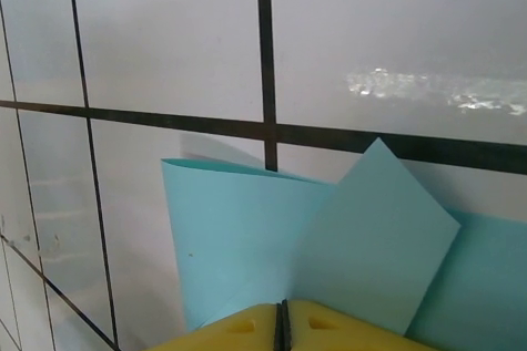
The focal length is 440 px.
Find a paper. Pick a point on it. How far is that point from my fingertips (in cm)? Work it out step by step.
Where the fingertips would meet: pixel (284, 325), depth ≈ 9.3 cm
Paper: pixel (375, 245), depth ≈ 7.7 cm
Forward = object depth - fingertip depth = 7.7 - 9.3 = -1.6 cm
Right of the fingertips ≈ 1.6 cm
Down from the fingertips ≈ -2.0 cm
Total distance = √(forward² + right² + down²) = √((-1.6)² + 1.6² + (-2.0)²) = 3.0 cm
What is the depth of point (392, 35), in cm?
6.9
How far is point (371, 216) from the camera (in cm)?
7.7
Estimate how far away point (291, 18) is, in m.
0.083
